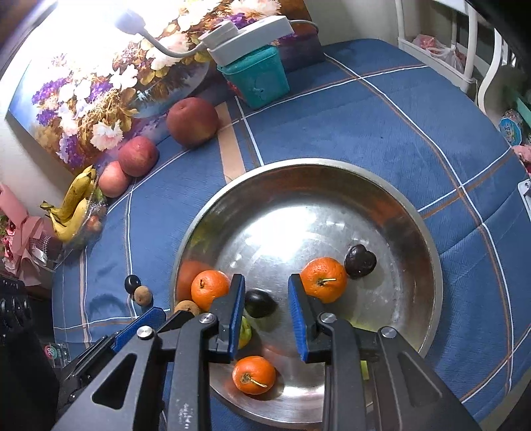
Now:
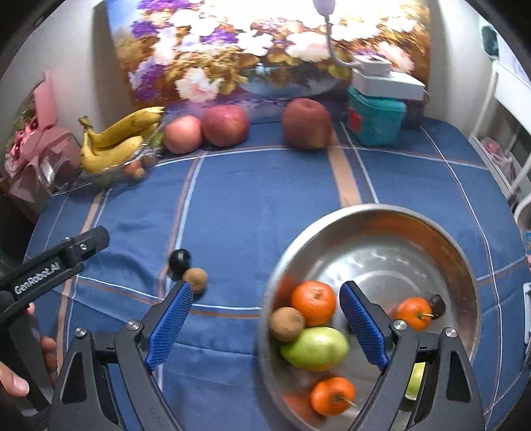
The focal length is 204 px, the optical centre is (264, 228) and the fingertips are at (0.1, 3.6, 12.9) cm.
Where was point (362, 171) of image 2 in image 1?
[250, 139]
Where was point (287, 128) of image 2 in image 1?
[173, 136]
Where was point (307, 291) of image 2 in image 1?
[196, 283]
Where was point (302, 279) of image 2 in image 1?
[201, 271]
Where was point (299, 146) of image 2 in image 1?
[191, 145]
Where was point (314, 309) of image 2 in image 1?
[202, 298]
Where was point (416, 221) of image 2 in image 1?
[306, 169]
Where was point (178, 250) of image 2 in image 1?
[127, 278]
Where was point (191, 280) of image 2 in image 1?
[138, 297]
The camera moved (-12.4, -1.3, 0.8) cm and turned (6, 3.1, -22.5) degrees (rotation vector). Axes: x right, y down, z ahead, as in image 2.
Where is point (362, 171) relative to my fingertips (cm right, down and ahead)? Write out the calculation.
Same point in image 1: (250, 139)
Lens distortion: too large to triangulate
Depth: about 24.6 cm
Right of the camera: about 13.3 cm
Down from the camera: about -7.6 cm
From the fingertips = (right, down, depth) - fingertips = (13.3, -7.6, 24.6) - (0.1, 3.6, 12.9) = (13.2, -11.2, 11.7) cm
Between the fingers? no
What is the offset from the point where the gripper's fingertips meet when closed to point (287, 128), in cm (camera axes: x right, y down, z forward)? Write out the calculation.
Same point in image 1: (173, 136)
Lens distortion: too large to triangulate
Depth: about 26.3 cm
Right of the camera: about 3.2 cm
Down from the camera: about -14.1 cm
From the fingertips = (right, down, depth) - fingertips = (3.2, -14.1, 26.3) - (0.1, 3.6, 12.9) = (3.1, -17.7, 13.4) cm
Between the fingers? no
